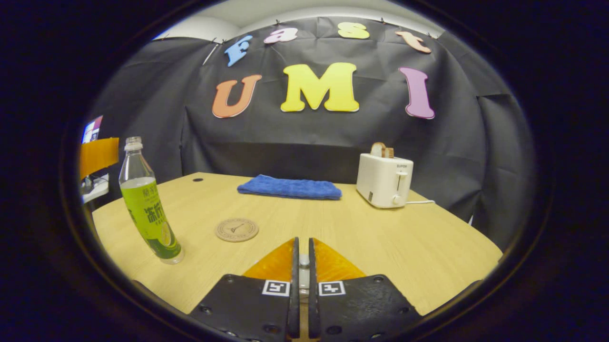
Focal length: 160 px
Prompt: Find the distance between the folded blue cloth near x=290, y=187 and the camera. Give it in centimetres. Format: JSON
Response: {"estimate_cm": 52.0}

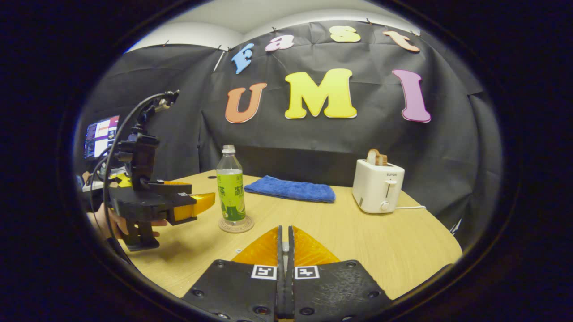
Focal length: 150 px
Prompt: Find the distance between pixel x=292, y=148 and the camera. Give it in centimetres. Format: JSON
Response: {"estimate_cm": 69.0}

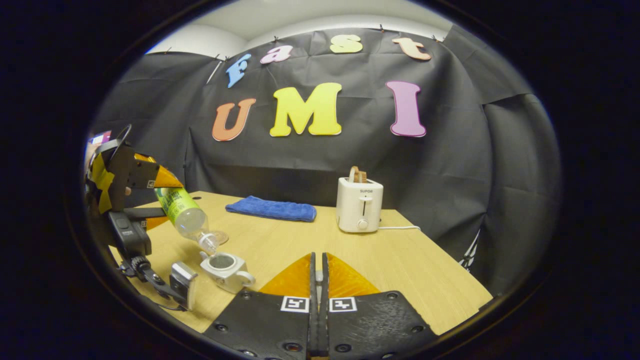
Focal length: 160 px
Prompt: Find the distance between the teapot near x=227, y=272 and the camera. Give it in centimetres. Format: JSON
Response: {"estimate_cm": 15.1}

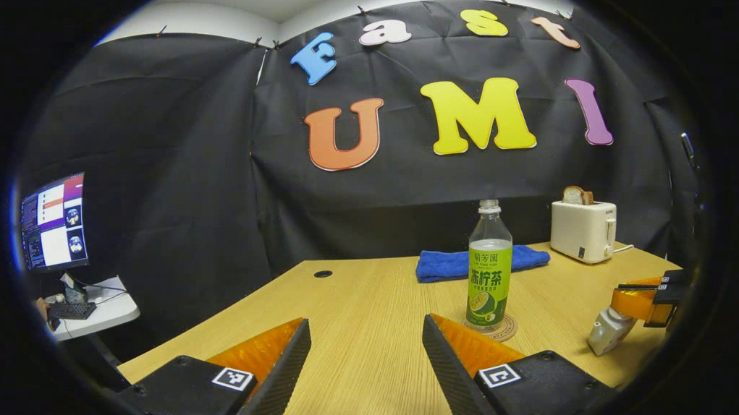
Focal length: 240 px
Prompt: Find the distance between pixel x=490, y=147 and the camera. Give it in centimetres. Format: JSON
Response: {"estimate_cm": 59.0}

